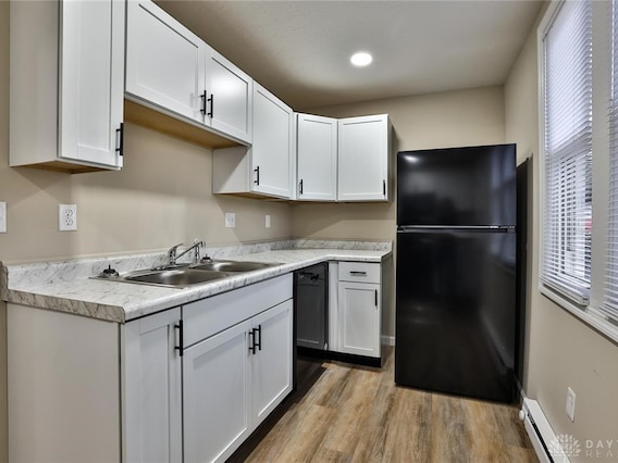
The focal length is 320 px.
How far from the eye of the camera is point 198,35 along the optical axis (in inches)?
85.4

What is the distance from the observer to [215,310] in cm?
139

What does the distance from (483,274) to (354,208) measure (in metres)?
1.49

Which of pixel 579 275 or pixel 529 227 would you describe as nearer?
pixel 579 275

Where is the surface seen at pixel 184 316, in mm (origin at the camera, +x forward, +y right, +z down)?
(1226, -461, 318)

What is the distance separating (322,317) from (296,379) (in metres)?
0.57

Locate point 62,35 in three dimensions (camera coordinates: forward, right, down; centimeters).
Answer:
(116, -85, -68)

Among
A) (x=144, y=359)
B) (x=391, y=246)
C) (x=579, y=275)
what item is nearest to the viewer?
(x=144, y=359)

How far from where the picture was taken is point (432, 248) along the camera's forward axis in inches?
86.6

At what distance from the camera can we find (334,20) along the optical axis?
6.42ft

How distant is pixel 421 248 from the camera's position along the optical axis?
7.31ft

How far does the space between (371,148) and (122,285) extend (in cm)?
227

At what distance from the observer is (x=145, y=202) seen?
1835 mm

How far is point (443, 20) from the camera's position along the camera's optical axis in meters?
1.94

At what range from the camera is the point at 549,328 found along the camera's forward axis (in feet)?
5.39

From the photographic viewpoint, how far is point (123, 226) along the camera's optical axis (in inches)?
67.6

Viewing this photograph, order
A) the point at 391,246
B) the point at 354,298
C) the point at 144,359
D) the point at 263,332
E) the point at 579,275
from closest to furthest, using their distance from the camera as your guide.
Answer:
the point at 144,359
the point at 579,275
the point at 263,332
the point at 354,298
the point at 391,246

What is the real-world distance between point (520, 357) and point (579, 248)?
1.16 meters

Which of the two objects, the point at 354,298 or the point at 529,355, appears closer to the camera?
the point at 529,355

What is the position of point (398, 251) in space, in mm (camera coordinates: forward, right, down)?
(2289, 643, 143)

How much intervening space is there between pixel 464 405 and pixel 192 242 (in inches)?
81.5

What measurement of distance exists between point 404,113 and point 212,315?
2.66 m
